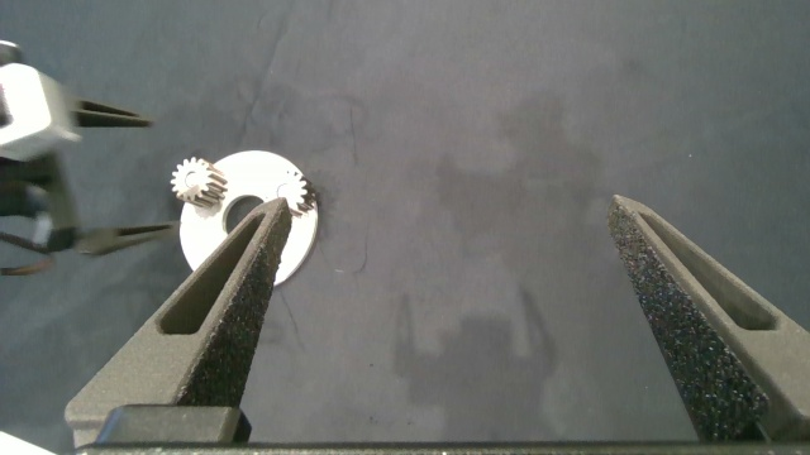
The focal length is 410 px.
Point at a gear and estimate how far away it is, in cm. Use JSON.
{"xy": [198, 182], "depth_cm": 38.5}
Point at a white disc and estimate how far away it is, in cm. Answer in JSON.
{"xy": [257, 171], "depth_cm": 40.4}
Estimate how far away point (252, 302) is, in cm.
9.6
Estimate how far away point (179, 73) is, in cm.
44.6
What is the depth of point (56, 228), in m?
0.276
